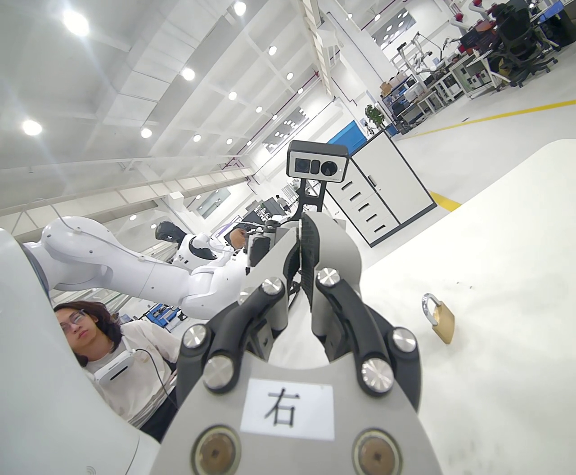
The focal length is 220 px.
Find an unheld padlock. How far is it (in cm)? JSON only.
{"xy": [438, 321], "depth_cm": 27.0}
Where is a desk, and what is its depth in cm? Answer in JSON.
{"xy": [495, 251], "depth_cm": 32.0}
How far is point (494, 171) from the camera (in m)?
1.793
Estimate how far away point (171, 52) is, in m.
3.105
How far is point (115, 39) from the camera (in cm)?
255.9
